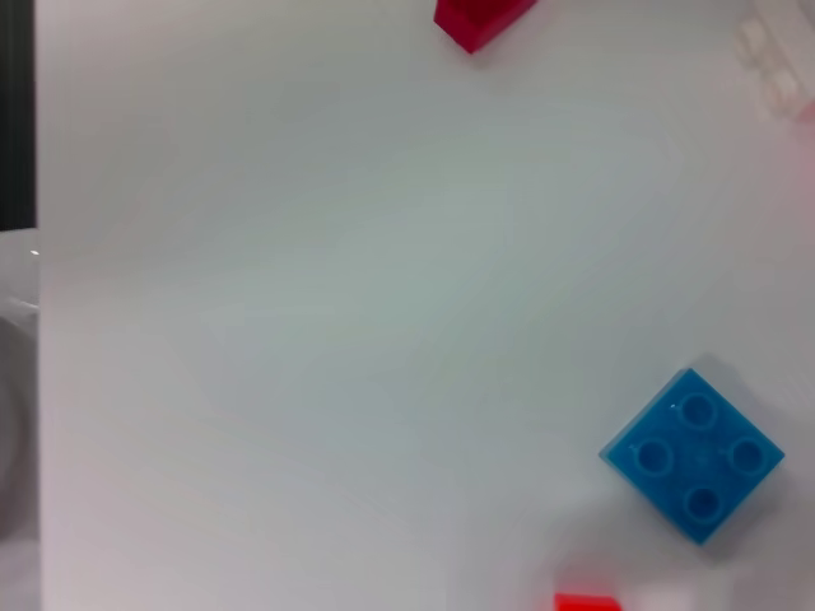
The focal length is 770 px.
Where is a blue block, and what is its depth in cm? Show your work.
Position in the image: (692, 455)
Endpoints: (649, 501), (735, 410)
Size in pixels = sqrt((735 - 649)**2 + (501 - 410)**2) = 125 px
Physical size ~ 3.1 cm
Depth = focal length * physical size / size in pixels = 770 * 3.1 / 125 = 19.1 cm
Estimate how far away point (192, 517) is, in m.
0.204
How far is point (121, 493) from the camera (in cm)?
20.6
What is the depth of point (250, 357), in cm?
21.0
